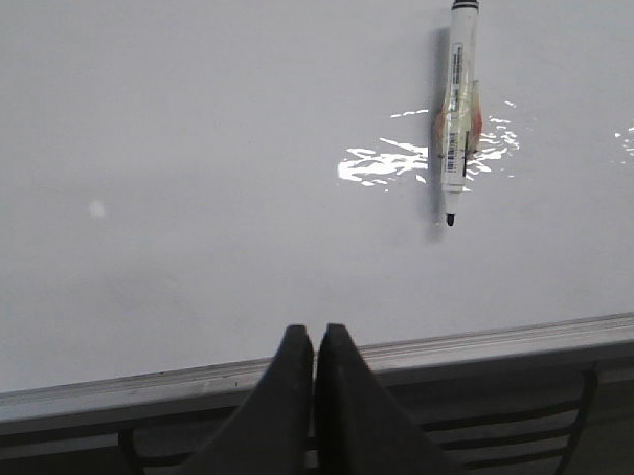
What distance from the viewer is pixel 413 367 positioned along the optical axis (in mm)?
343

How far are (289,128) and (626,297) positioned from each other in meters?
0.246

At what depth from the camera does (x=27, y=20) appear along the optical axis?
12.29 inches

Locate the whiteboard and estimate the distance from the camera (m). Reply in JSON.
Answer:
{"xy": [210, 174], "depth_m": 0.327}

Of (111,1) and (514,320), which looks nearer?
(111,1)

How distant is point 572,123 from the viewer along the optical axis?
0.330m

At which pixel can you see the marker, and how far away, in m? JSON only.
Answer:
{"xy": [456, 100], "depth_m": 0.304}

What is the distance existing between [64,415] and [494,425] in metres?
0.342

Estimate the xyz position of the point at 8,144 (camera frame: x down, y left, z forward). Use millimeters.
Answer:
(-58, 191, 321)

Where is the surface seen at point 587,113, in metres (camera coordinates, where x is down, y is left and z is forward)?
(-0.079, -0.172, 0.330)

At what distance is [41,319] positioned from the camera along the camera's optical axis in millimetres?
334

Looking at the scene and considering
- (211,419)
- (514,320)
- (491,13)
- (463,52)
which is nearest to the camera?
(463,52)

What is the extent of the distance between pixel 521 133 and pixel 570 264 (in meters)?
0.091

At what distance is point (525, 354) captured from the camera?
0.343 metres

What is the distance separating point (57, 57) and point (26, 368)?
0.198 m

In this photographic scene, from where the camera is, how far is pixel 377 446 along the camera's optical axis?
0.071 meters

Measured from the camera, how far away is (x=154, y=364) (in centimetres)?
34.0

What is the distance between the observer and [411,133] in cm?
32.8

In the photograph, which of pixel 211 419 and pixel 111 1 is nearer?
pixel 111 1
